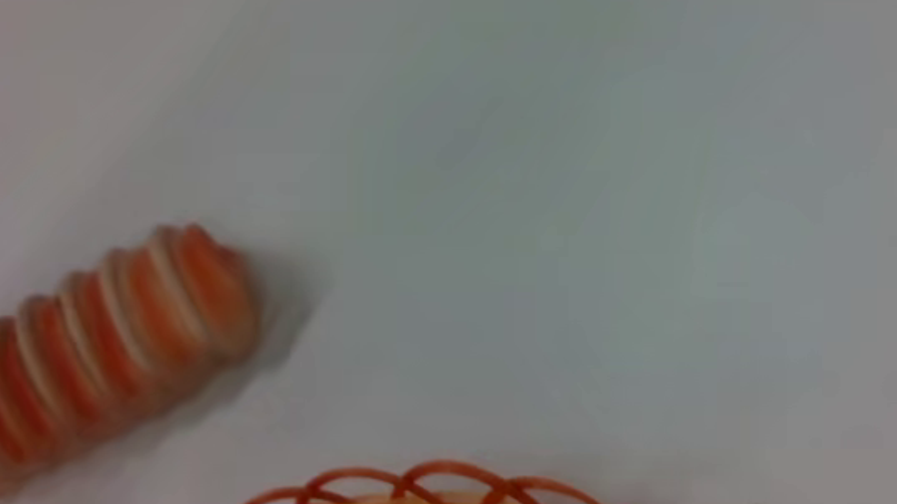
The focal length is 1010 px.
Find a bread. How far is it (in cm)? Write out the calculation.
Location: (105, 342)
Endpoints: (57, 289), (134, 426)
Apparent span = sqrt((134 - 57)^2 + (426 - 289)^2) = 157 px
Actual span: about 5.8 cm
Distance from the camera = focal length * actual span / apparent span = 1010 * 5.8 / 157 = 37.3 cm
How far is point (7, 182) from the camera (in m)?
0.459
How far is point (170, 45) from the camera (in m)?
0.473
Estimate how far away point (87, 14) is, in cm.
50.0
